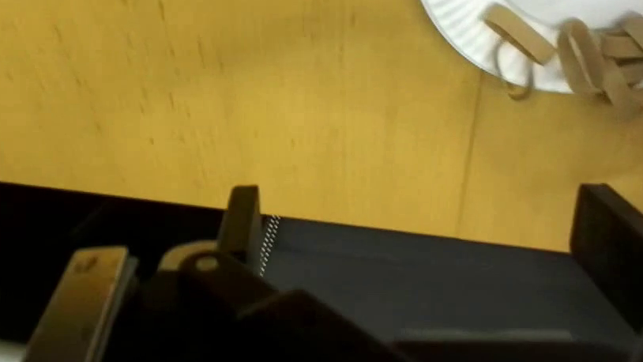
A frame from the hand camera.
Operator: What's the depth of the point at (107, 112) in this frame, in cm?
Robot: around 55 centimeters
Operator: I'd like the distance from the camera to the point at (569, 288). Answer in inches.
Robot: around 22 inches
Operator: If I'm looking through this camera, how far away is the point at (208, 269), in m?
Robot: around 0.11 meters
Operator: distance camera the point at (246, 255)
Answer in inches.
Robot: around 5 inches
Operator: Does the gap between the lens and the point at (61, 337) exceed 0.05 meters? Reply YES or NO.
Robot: YES
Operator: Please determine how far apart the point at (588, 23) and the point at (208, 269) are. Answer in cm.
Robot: around 36 centimeters
